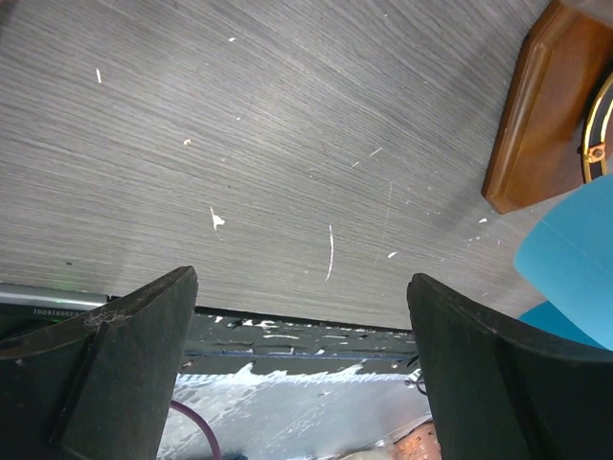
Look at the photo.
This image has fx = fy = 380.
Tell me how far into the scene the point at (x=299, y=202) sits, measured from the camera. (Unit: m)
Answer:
Approximately 0.290 m
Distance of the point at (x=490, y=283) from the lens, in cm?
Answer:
Approximately 51.0 cm
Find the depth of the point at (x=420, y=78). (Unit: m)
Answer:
Approximately 0.247 m
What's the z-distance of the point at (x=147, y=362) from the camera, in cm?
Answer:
Approximately 10.4 cm
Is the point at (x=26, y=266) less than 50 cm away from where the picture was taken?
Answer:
Yes
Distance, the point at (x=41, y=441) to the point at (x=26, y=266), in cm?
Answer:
Approximately 23.2 cm
